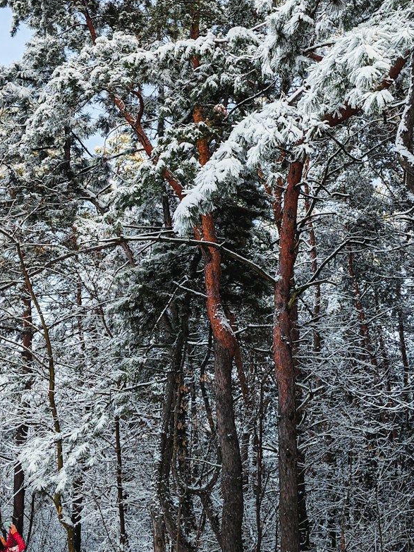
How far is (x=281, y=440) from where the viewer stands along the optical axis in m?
8.83

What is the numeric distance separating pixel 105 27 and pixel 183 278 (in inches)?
211

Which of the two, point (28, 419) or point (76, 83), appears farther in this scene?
point (28, 419)

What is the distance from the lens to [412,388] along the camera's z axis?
12.1 metres

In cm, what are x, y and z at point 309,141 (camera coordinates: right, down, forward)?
(140, -184, 780)

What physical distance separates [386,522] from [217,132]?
337 inches

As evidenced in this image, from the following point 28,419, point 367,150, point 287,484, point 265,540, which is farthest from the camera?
point 265,540

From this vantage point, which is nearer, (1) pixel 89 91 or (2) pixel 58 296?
(1) pixel 89 91

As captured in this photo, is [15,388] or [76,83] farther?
[15,388]

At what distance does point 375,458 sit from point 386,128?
6277 millimetres

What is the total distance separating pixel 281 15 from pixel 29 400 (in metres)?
10.1

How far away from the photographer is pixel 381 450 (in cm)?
1309

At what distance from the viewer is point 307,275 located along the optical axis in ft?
53.0

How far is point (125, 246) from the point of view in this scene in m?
11.6

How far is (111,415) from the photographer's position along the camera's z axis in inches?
412

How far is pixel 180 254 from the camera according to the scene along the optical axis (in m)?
11.1

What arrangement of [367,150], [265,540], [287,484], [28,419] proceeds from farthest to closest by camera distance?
1. [265,540]
2. [28,419]
3. [367,150]
4. [287,484]

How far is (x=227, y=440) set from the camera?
31.5 feet

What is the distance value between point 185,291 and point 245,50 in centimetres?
449

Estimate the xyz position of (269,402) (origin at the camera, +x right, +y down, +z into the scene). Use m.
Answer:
(1.29, 2.61, 12.39)

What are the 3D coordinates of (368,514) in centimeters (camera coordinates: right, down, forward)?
(346, 510, 1318)

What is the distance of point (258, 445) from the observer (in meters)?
10.8

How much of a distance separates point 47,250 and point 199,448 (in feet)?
17.2
